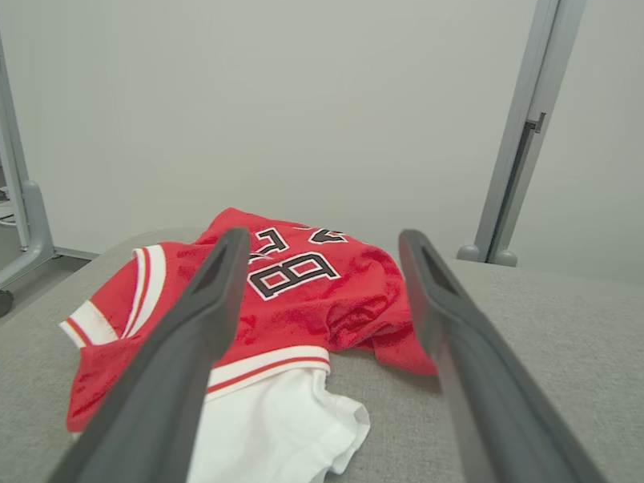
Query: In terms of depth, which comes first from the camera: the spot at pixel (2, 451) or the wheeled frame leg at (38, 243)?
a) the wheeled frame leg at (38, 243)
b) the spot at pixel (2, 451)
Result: b
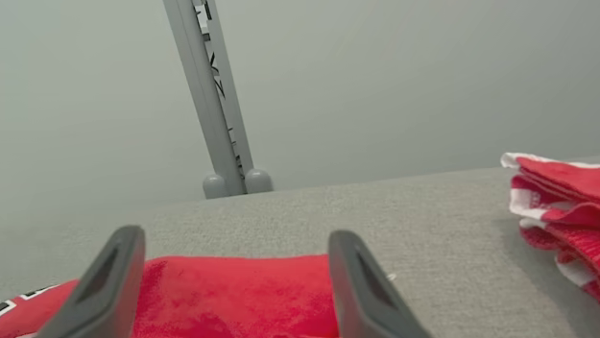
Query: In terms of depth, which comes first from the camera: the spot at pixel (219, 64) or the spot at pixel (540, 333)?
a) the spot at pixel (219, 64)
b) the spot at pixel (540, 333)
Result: b
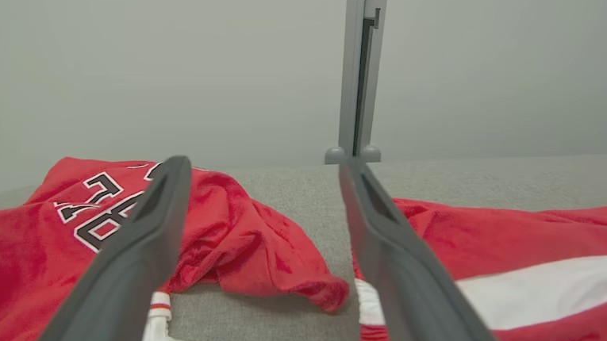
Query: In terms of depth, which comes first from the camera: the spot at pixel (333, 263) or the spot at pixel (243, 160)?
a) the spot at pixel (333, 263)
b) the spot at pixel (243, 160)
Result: a
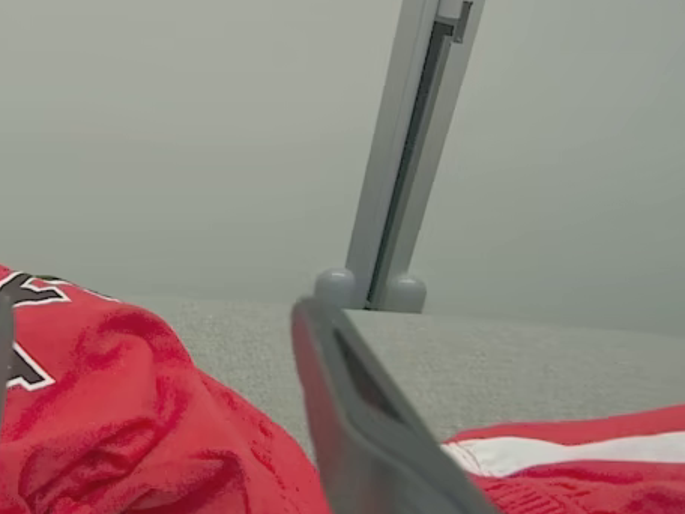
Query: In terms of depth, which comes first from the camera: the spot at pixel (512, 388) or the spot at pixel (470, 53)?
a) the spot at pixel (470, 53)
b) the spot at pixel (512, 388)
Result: b
